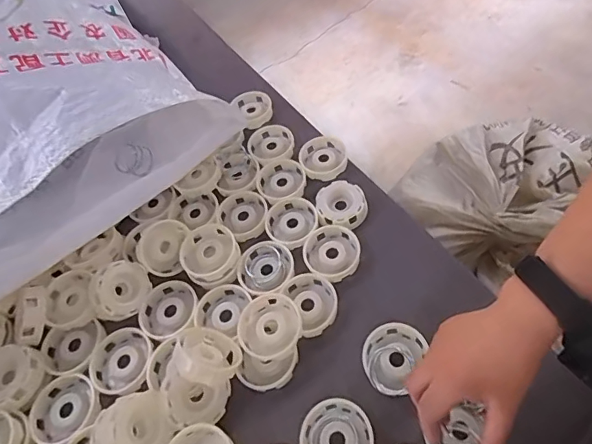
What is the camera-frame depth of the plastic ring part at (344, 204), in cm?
58.7
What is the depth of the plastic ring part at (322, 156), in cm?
64.0
